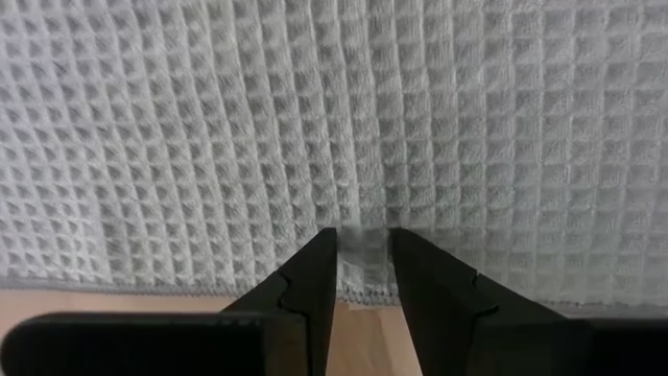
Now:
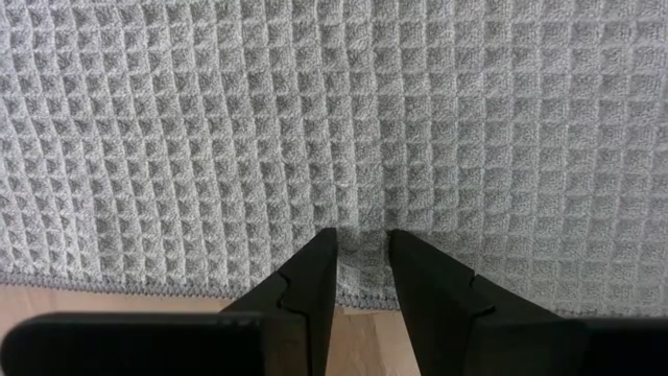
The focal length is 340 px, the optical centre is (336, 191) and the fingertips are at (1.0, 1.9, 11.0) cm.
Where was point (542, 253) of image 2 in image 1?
[546, 246]
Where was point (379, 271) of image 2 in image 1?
[383, 268]
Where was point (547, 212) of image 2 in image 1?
[551, 206]
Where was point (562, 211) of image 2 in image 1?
[566, 204]
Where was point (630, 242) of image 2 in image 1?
[637, 234]
